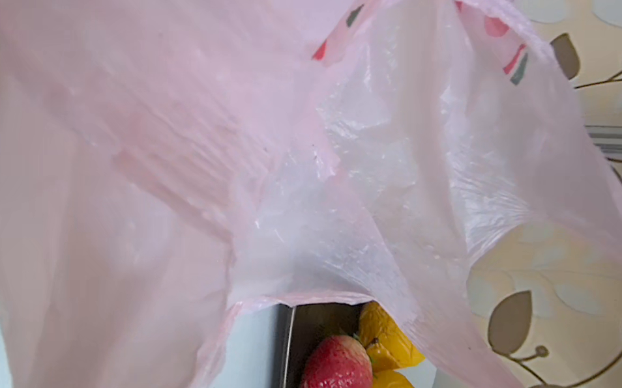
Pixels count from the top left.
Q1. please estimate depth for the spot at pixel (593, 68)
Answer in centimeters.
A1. 73.1

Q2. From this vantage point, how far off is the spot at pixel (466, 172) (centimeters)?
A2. 29.9

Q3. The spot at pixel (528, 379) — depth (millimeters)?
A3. 763

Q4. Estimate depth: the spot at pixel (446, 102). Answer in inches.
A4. 11.3

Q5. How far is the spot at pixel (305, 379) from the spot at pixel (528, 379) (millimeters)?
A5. 540

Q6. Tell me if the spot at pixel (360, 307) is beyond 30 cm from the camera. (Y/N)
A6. Y.

